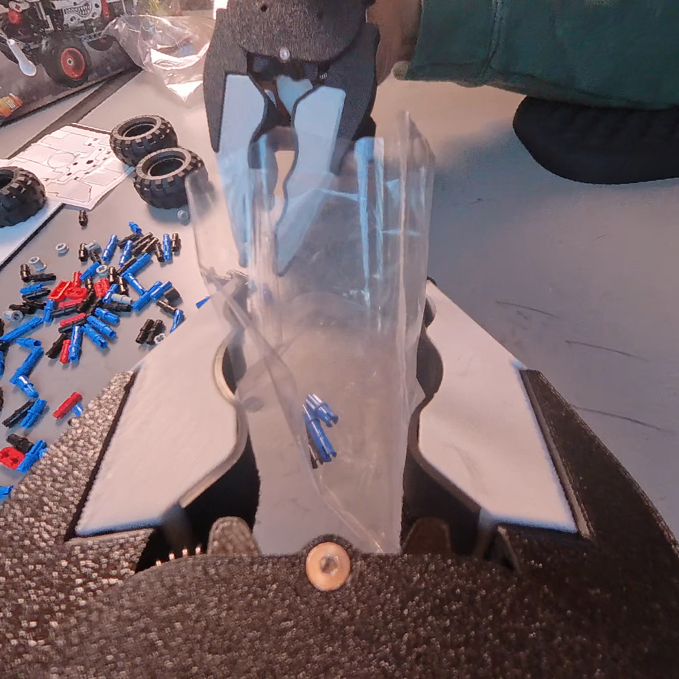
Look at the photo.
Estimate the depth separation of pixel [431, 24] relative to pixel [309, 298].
4.3 in

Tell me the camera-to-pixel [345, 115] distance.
7.6 in

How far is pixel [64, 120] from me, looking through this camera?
16.1 in

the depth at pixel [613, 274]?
8.8 in

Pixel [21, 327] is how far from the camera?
9.5 in

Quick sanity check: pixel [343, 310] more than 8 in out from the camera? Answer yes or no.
no

